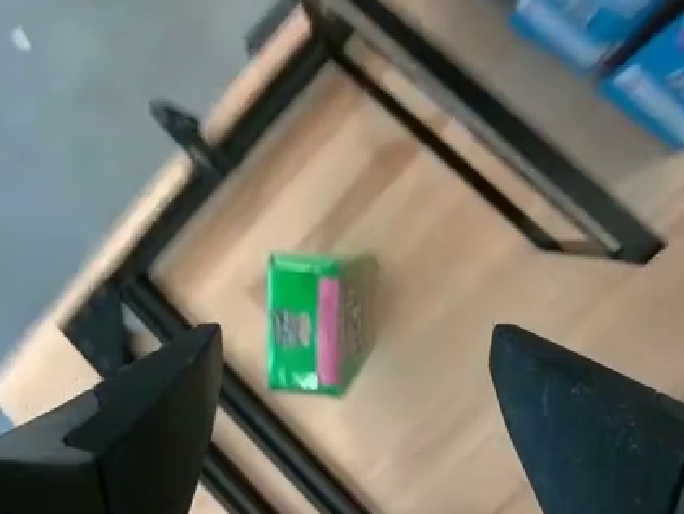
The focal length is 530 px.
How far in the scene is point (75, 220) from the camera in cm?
137.7

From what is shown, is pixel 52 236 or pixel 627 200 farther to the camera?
pixel 52 236

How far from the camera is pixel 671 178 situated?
350mm

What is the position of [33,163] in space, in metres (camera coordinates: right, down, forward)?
(-0.849, -0.257, 1.395)

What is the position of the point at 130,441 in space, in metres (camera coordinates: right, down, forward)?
(-0.026, 0.023, 0.063)

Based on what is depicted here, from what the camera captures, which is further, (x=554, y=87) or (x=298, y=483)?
(x=298, y=483)

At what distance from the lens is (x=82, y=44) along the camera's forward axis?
1.351m

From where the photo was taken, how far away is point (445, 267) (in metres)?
0.377

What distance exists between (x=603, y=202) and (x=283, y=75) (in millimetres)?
261

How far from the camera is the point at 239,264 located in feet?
1.328

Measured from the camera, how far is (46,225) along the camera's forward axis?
139.4 centimetres

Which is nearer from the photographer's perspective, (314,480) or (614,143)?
(614,143)

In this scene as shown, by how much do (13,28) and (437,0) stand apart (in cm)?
147.7

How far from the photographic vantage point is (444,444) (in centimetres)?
38.2

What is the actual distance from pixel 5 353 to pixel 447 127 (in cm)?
152.4

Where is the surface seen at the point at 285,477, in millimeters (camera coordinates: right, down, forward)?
(-43, 165, 391)

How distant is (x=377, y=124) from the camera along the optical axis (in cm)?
38.2

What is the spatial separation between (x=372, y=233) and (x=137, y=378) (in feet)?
1.036

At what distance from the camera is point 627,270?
1.170 ft

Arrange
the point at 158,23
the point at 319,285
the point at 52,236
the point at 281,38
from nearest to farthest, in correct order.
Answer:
the point at 319,285
the point at 281,38
the point at 158,23
the point at 52,236

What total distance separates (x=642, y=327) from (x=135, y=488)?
367mm

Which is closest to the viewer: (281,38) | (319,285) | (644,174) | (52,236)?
(319,285)

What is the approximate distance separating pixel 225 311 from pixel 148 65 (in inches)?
44.32
